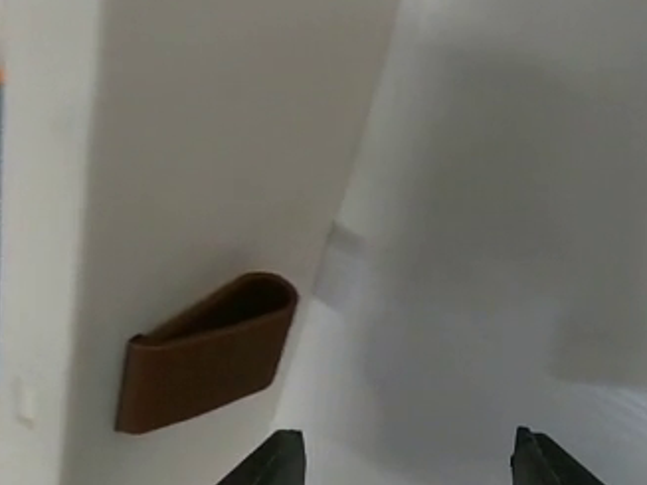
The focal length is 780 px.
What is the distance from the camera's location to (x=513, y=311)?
15.6 centimetres

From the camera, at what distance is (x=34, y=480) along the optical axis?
131mm

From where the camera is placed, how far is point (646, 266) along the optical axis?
0.139 m

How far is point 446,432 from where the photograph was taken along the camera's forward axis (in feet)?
0.568

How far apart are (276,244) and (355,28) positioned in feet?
0.137

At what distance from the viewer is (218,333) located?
0.440ft

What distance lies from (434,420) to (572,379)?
3.5 centimetres

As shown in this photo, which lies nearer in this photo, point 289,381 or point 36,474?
point 36,474

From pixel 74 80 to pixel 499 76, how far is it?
77mm

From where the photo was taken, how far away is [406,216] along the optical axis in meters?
0.161

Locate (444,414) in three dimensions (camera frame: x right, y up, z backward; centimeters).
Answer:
(2.7, -3.9, -17.2)

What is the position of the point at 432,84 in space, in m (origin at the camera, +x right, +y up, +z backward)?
(0.021, 0.030, -0.150)

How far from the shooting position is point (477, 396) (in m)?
0.166

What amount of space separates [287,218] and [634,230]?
6.4cm

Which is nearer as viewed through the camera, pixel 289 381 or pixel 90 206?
pixel 90 206

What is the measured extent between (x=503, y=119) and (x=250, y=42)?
52 mm

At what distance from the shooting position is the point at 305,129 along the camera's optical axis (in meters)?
0.141

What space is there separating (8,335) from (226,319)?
3.6cm

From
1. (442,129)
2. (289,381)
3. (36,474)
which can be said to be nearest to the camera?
(36,474)

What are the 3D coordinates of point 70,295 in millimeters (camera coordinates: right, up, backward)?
(-34, -8, -111)

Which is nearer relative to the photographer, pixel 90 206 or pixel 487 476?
pixel 90 206

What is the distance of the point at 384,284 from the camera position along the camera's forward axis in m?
0.169

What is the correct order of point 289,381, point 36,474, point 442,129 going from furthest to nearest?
point 289,381 → point 442,129 → point 36,474
